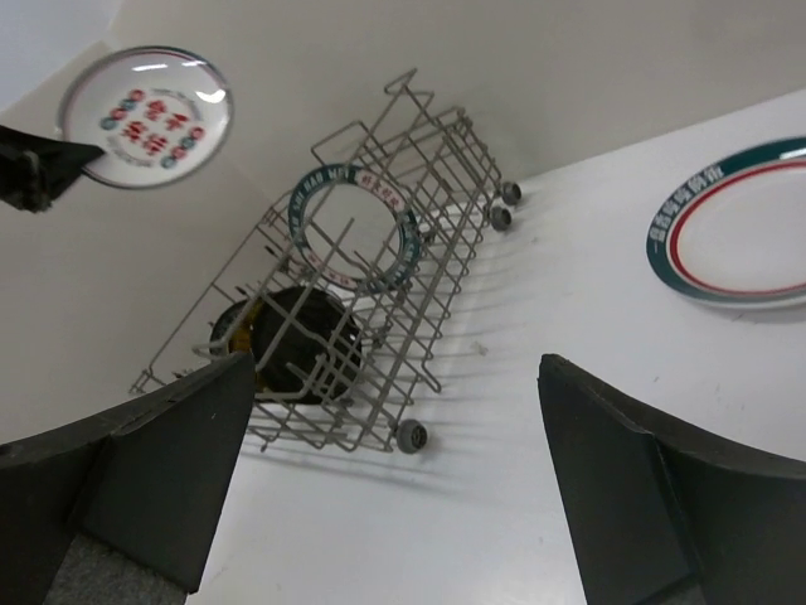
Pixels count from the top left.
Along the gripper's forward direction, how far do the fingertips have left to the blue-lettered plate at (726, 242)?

9.6 in.

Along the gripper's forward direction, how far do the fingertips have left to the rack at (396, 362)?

8.9 in.

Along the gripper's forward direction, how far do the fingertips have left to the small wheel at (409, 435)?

5.3 in.

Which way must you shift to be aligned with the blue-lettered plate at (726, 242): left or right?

Right.

